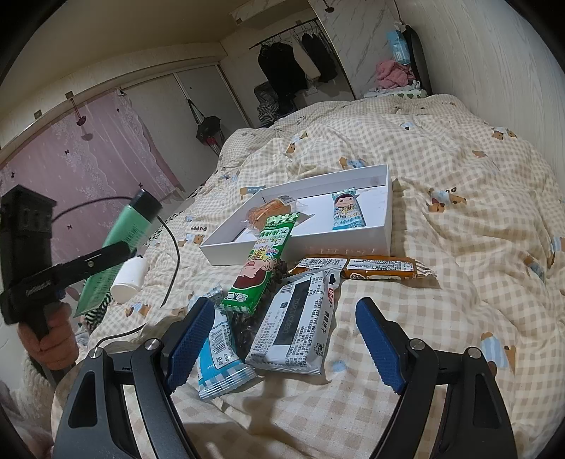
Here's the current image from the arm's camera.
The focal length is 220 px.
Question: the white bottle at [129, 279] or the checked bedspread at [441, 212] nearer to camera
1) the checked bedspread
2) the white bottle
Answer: 1

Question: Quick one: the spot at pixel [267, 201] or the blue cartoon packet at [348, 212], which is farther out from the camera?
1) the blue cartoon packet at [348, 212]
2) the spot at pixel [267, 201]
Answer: 2

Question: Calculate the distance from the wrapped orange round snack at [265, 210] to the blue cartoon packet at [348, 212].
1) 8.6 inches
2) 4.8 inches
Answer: 2

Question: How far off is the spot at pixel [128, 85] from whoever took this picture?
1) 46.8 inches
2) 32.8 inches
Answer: 1

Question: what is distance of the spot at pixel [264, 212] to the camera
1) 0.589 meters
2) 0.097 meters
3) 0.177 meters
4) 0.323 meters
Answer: 4

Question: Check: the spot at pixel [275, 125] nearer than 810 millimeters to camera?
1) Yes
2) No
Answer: 2

